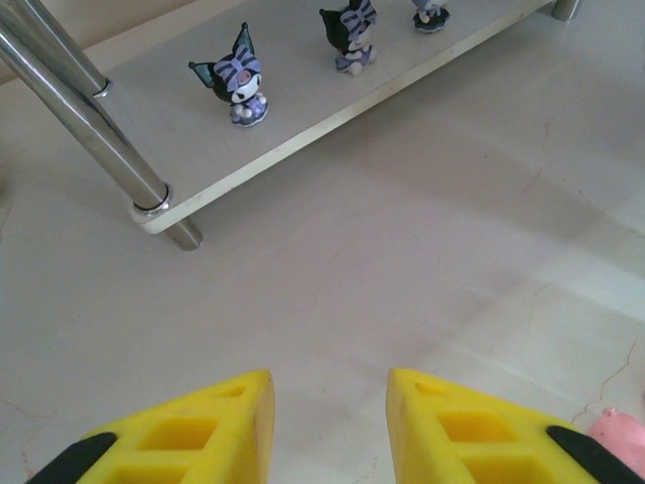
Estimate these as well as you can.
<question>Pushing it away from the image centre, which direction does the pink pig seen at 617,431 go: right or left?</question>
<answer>Right.</answer>
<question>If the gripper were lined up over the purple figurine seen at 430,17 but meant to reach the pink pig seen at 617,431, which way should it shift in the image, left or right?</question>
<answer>Right.</answer>
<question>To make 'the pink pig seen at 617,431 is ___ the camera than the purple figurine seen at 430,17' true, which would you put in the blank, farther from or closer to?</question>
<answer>Closer to.</answer>
